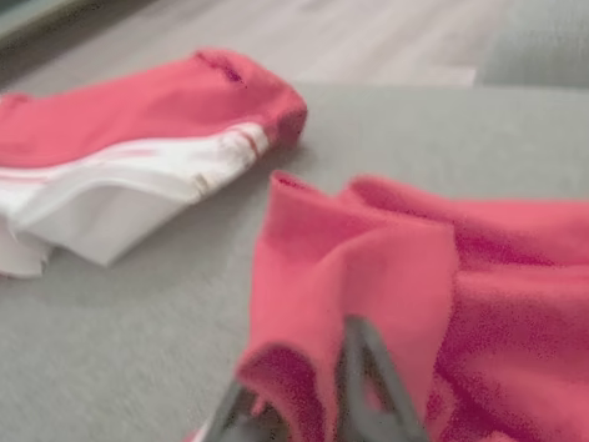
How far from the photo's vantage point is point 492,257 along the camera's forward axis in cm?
14.1

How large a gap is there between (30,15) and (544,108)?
2.062m

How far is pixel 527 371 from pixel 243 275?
0.430 ft

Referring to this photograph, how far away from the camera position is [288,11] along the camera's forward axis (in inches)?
72.67

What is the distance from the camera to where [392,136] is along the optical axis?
0.303m

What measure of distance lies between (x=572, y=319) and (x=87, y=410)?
0.504 ft

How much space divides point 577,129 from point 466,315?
6.84 inches

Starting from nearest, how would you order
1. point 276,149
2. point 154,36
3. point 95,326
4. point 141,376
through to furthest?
point 141,376, point 95,326, point 276,149, point 154,36

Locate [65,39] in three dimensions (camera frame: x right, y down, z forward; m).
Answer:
(-0.822, -0.646, 2.306)

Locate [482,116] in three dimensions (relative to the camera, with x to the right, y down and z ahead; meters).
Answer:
(0.090, -0.049, 0.301)

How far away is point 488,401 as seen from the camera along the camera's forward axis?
4.81 inches

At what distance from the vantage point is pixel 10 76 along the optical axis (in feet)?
6.836

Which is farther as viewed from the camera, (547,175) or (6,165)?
(6,165)

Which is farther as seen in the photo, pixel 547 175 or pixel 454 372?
pixel 547 175

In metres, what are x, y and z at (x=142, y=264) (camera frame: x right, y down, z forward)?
(-0.064, 0.019, 0.261)

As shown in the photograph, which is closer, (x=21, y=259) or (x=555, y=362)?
(x=555, y=362)

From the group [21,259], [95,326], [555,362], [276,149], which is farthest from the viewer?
[276,149]

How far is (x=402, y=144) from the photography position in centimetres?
29.2

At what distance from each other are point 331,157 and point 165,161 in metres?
0.083

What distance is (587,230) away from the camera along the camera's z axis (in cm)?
13.6

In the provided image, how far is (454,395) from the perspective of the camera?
12.8 cm

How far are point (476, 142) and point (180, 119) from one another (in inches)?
5.43

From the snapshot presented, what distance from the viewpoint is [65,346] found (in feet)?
0.758
